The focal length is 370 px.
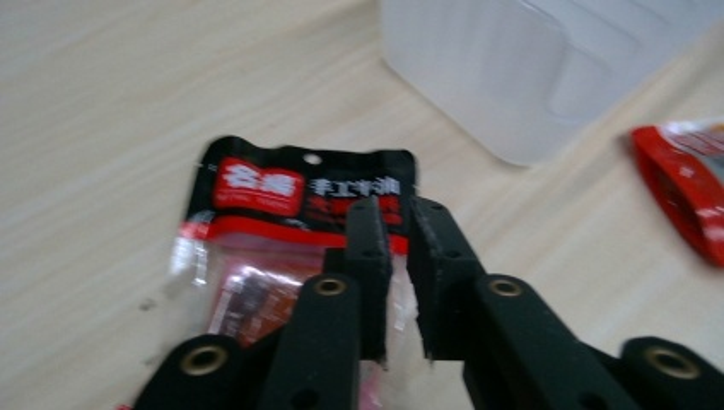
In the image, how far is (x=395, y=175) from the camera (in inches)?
7.88

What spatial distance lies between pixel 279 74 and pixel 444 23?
0.370 feet

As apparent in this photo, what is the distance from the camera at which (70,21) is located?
10.57 inches

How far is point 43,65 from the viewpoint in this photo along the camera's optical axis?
246mm

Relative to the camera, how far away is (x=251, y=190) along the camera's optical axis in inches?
7.37

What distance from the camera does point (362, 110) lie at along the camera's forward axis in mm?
231

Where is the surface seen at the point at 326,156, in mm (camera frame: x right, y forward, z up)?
(-20, 211, 28)

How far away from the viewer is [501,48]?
168mm

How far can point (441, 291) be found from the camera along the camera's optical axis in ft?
0.252

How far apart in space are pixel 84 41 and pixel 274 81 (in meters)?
0.142

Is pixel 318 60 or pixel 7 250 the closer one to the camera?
pixel 7 250

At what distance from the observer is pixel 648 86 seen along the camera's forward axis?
24.8cm

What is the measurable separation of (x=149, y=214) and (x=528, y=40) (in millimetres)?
201

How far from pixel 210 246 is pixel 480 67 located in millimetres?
160

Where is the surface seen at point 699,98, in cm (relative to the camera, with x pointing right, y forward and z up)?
(22.3, 24.3, 7.1)

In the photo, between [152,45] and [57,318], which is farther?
[152,45]
